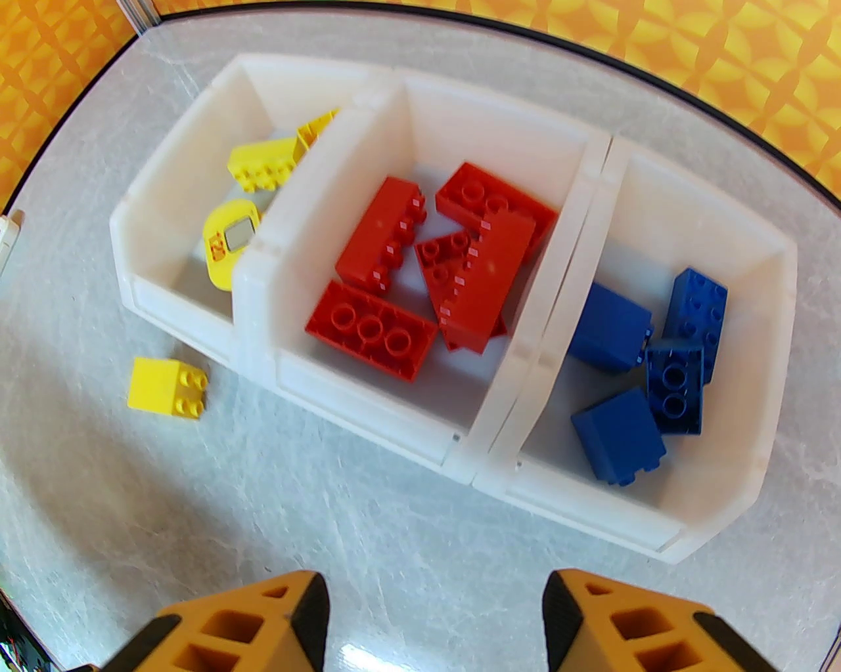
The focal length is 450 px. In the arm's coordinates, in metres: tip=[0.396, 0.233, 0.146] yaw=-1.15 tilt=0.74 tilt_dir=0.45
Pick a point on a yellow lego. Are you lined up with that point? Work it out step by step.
Yellow lego: pixel (165, 386)
Spot straight below the gripper: (435, 520)
Gap right in the image ≈ -0.154 m
Gap up in the image ≈ 0.067 m
Image right, in the arm's axes = (cos(yaw), sin(yaw)) = (cos(-1.15), sin(-1.15)) = (0.408, -0.913)
Image up, in the arm's axes = (-sin(yaw), cos(yaw)) = (0.913, 0.408)
Move = gap right × image right + gap up × image up = -0.154 × (0.408, -0.913) + 0.067 × (0.913, 0.408) = (-0.002, 0.168) m
New position = tip + move = (0.396, 0.233) + (-0.002, 0.168) = (0.394, 0.401) m
Distance to move = √((-0.002)² + 0.168²) = 0.168 m
Lined up (within 0.02 m)? 0.168 ≥ 0.02, so no
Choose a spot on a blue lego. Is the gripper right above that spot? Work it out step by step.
Blue lego: pixel (620, 437)
Spot straight below the gripper: (435, 520)
Gap right in the image ≈ 0.088 m
Gap up in the image ≈ 0.038 m
Image right, in the arm's axes = (cos(yaw), sin(yaw)) = (cos(-1.15), sin(-1.15)) = (0.408, -0.913)
Image up, in the arm's axes = (-sin(yaw), cos(yaw)) = (0.913, 0.408)
Move = gap right × image right + gap up × image up = 0.088 × (0.408, -0.913) + 0.038 × (0.913, 0.408) = (0.071, -0.065) m
New position = tip + move = (0.396, 0.233) + (0.071, -0.065) = (0.467, 0.168) m
Distance to move = √(0.071² + (-0.065)²) = 0.096 m
Lined up (within 0.02 m)? 0.096 ≥ 0.02, so no
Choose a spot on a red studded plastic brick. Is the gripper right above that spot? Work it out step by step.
Red studded plastic brick: pixel (355, 320)
Spot straight below the gripper: (435, 520)
Gap right in the image ≈ -0.041 m
Gap up in the image ≈ 0.102 m
Image right, in the arm's axes = (cos(yaw), sin(yaw)) = (cos(-1.15), sin(-1.15)) = (0.408, -0.913)
Image up, in the arm's axes = (-sin(yaw), cos(yaw)) = (0.913, 0.408)
Move = gap right × image right + gap up × image up = -0.041 × (0.408, -0.913) + 0.102 × (0.913, 0.408) = (0.076, 0.079) m
New position = tip + move = (0.396, 0.233) + (0.076, 0.079) = (0.472, 0.312) m
Distance to move = √(0.076² + 0.079²) = 0.110 m
Lined up (within 0.02 m)? 0.110 ≥ 0.02, so no
